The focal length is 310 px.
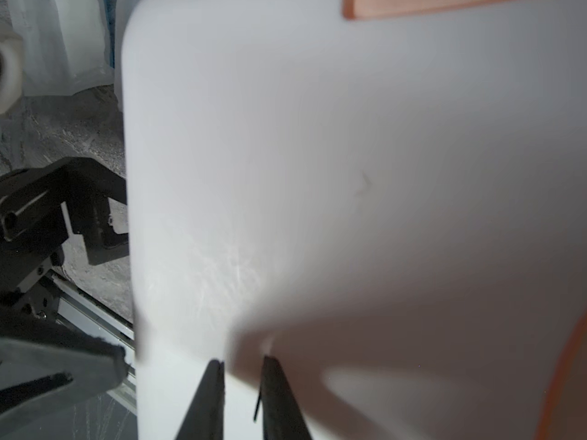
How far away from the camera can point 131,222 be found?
0.101m

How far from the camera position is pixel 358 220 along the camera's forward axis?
81 millimetres

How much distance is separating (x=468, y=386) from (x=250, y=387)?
0.197ft

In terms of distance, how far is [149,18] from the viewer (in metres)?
0.080

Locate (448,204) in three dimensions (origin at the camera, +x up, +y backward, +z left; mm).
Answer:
(4, -74, -33)

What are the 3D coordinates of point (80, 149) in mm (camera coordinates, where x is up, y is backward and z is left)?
(64, -268, 209)

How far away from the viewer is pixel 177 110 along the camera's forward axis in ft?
0.275

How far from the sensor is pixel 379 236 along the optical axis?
8.0 cm

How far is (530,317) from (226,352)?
0.080 meters

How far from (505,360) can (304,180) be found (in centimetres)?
5.9

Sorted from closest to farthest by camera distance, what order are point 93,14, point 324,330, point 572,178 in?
point 572,178, point 324,330, point 93,14

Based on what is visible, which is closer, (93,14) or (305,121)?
(305,121)

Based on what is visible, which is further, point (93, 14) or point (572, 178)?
point (93, 14)

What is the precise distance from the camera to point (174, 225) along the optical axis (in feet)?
0.310

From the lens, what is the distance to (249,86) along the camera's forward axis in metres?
0.077

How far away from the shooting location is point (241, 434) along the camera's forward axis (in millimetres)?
106

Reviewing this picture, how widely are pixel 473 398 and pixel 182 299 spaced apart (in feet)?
0.272
